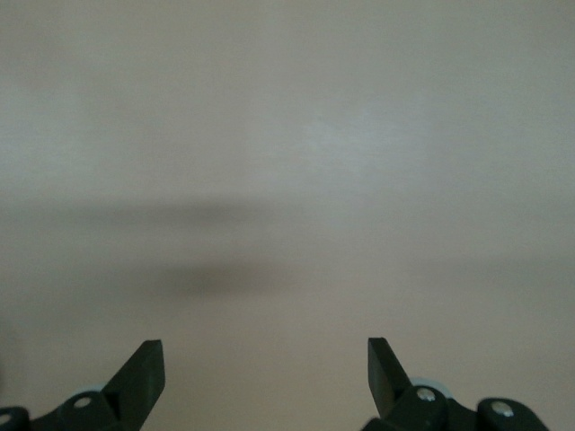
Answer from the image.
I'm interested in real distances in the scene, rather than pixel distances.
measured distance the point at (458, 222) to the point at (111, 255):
44.6 cm
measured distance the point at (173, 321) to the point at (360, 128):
34.3 cm
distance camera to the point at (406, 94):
42.5 cm
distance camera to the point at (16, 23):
40.4 cm
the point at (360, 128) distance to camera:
42.9 cm
